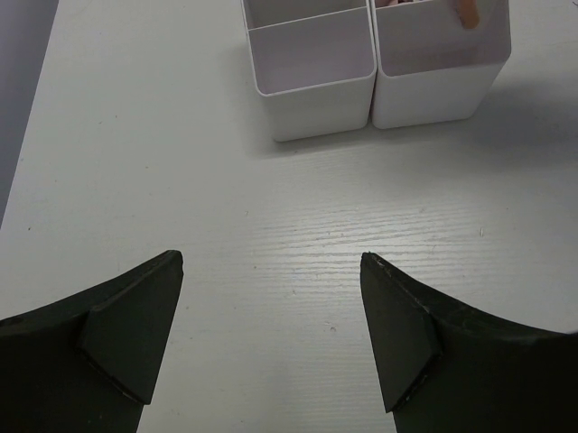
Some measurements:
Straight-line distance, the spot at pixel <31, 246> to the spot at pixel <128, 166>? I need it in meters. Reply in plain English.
The distance is about 0.122 m.
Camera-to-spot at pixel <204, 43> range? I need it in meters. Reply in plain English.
Somewhere near 0.399 m.
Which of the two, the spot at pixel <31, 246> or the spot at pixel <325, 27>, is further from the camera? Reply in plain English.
The spot at pixel <31, 246>, I'd say.
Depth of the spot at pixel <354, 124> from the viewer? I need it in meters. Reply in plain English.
0.321 m, roughly.
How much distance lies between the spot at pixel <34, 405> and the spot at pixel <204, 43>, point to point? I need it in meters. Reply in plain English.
About 0.410 m.
